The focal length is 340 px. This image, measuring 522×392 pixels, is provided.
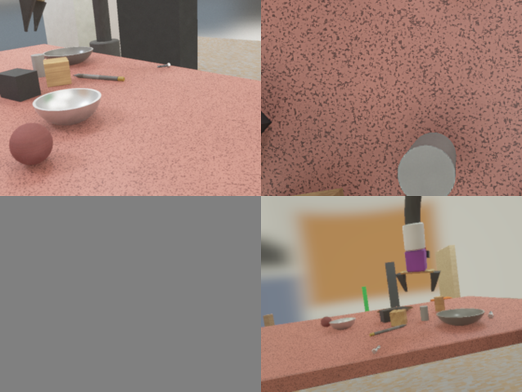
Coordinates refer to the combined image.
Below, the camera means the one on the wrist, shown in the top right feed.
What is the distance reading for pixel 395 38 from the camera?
0.20 metres

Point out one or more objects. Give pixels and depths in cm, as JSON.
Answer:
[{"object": "cylinder", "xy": [428, 169], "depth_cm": 15.1}]

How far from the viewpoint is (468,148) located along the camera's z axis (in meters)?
0.19

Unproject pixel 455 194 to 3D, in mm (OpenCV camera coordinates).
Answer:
(36, 54, 194)

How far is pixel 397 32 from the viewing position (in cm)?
19.7

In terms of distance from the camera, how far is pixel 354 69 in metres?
0.20

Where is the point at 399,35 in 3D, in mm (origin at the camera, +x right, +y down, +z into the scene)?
(5, -36, 197)

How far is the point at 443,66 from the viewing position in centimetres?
19.3

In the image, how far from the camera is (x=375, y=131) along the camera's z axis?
0.20 m

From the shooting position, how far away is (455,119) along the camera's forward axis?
19.2 centimetres

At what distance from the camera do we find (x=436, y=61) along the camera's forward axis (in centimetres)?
19.4
